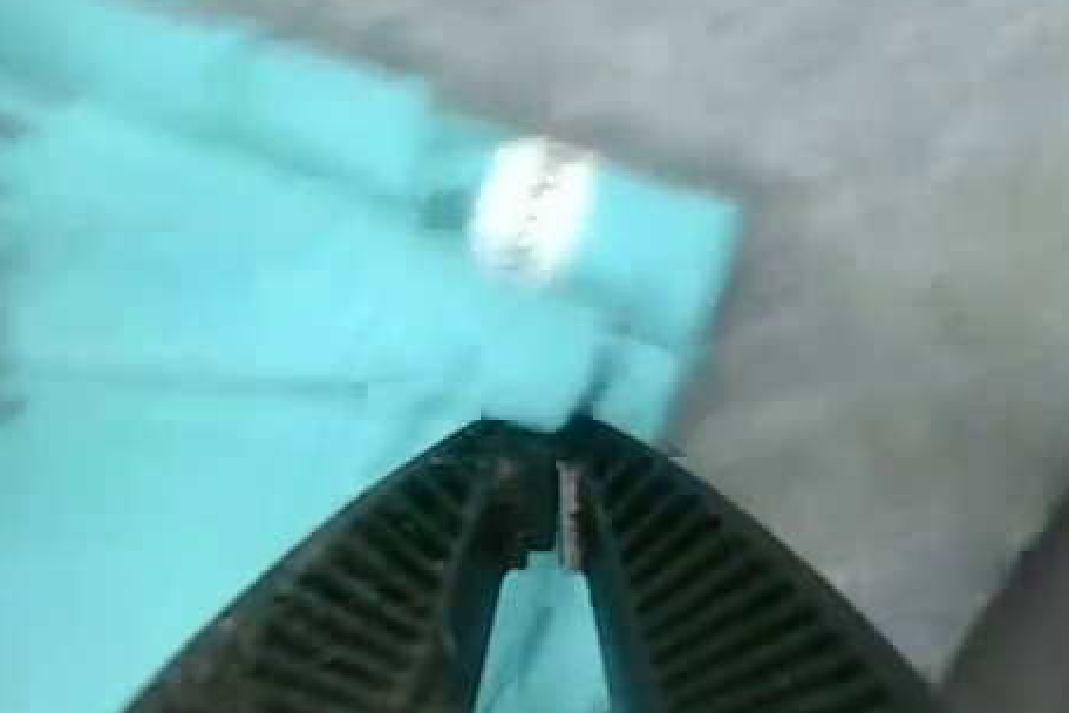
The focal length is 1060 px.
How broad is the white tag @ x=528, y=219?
0.013 metres
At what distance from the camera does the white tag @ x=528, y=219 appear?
0.123 metres
